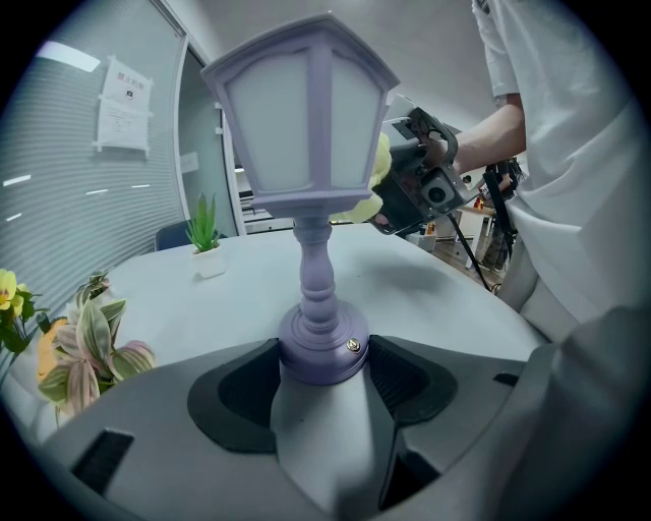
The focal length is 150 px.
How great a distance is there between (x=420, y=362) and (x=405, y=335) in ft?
0.25

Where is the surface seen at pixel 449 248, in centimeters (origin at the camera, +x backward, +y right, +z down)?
(-219.3, 211.9, -22.3)

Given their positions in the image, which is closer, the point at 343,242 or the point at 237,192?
the point at 343,242

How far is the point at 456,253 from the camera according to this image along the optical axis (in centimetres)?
201.2

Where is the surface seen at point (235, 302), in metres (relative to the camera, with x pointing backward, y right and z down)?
(-0.169, -0.109, 0.050)

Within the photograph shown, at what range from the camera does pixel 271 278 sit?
216 millimetres

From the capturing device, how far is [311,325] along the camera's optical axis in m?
0.09

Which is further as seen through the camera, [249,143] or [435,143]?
[435,143]

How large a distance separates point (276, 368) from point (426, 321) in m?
0.14

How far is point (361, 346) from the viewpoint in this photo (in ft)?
0.33

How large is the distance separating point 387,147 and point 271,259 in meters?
0.24

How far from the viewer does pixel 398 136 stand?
93 millimetres

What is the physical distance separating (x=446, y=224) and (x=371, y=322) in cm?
317.3

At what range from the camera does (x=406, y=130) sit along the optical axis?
9.5 cm

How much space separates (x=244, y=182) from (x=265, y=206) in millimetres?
3084

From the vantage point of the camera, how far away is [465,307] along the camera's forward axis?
0.14m

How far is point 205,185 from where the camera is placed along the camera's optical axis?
1422mm

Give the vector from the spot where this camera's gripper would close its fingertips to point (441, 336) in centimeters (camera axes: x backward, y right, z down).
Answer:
(-0.1, 9.8, 1.4)

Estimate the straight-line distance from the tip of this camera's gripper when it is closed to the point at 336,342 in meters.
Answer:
0.02

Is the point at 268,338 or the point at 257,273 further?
the point at 257,273

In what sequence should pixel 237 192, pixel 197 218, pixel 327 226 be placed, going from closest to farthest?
pixel 327 226, pixel 197 218, pixel 237 192

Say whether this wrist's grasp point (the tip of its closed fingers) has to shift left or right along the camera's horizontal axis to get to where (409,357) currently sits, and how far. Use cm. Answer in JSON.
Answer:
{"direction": "right", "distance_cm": 3.1}

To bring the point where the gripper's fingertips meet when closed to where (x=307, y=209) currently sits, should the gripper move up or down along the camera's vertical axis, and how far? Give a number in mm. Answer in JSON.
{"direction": "up", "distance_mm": 72}

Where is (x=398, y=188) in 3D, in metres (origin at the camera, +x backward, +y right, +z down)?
(-0.153, 0.082, -0.082)

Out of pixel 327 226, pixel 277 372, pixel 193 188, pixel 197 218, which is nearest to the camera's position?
pixel 327 226

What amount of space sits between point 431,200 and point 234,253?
366 mm

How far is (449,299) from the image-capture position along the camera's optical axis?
151 mm
